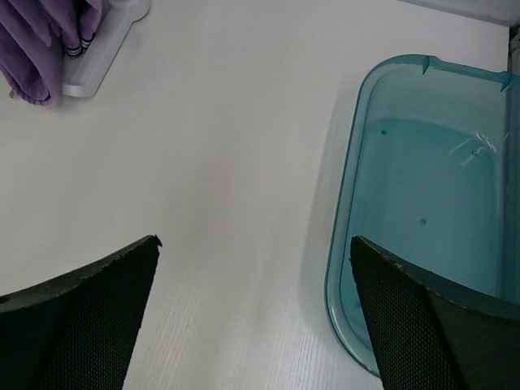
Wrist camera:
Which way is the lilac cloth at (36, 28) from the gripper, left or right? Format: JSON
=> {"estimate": "left"}
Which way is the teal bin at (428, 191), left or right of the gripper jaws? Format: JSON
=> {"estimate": "right"}
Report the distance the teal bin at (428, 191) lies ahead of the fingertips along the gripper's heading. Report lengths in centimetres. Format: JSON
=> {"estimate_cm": 19.4}
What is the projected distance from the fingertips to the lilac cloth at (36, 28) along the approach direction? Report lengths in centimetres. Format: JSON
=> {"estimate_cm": 31.2}
